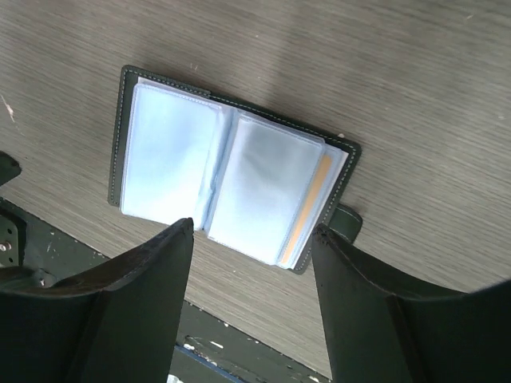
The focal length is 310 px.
**Question:** I'm aiming for the card holder located at (132, 75): left or right from here?
**Answer:** left

**Question:** What is the forward (approach-axis) distance from the jaw tips to the card holder located at (132, 75), in meters? Number only.
**Answer:** 0.101

